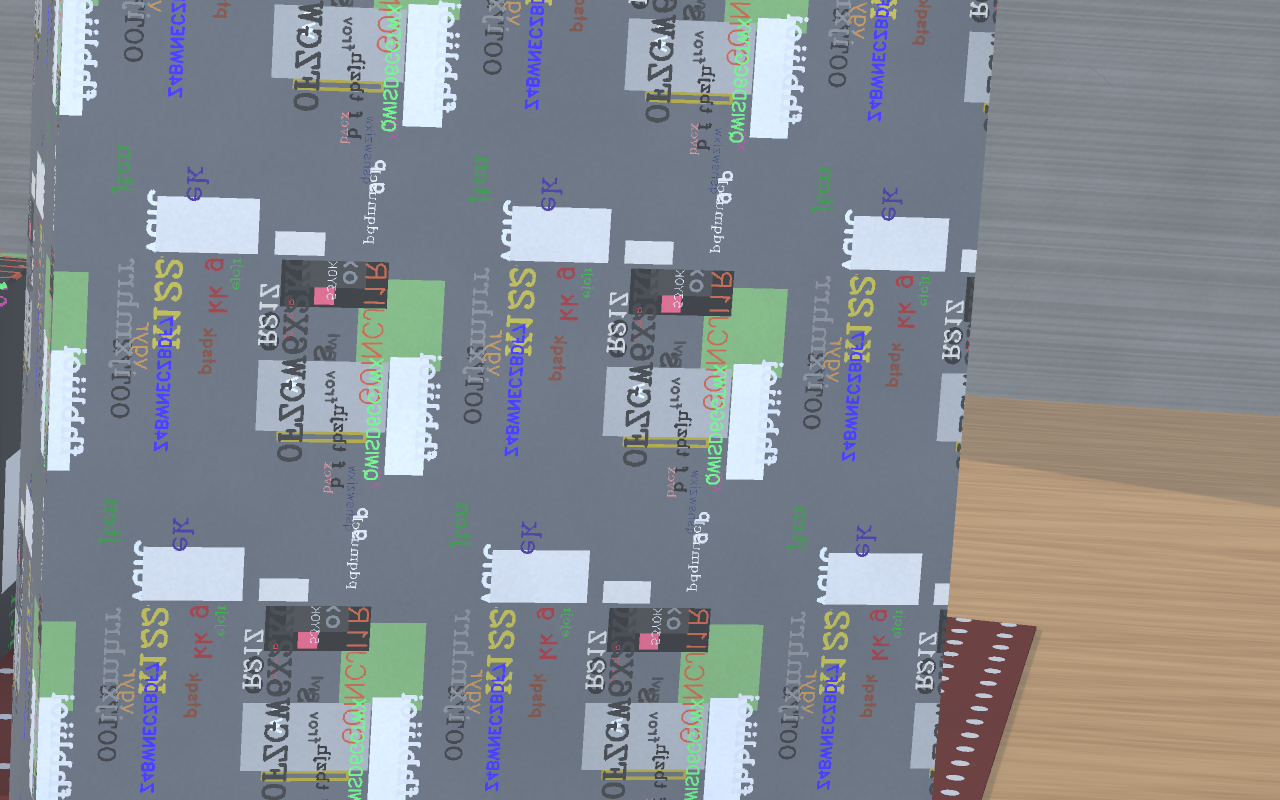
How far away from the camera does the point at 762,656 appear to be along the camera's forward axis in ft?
2.285

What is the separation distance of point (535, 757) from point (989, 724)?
251 millimetres

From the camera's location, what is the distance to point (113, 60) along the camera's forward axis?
25.60 inches

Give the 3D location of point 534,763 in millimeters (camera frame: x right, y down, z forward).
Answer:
(-18, 63, 692)

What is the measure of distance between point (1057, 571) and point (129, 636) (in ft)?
1.468

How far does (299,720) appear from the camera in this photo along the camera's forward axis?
681mm

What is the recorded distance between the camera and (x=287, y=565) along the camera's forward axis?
675 mm

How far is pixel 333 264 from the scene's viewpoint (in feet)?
2.182

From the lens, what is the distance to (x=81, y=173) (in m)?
0.653

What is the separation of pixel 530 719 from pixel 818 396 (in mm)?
75

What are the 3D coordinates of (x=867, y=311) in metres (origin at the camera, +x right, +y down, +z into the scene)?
(0.039, -0.015, 0.687)

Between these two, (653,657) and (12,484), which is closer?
(653,657)

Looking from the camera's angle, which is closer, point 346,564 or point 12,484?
point 346,564

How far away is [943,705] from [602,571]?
0.862ft

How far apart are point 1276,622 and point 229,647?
0.428 metres

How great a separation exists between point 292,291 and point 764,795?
0.407ft

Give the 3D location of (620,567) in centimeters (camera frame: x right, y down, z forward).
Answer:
(-0.3, 2.9, 68.7)

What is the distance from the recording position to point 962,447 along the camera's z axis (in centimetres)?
121.9

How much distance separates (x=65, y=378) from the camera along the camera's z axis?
2.164ft

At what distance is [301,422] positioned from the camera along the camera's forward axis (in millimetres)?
670
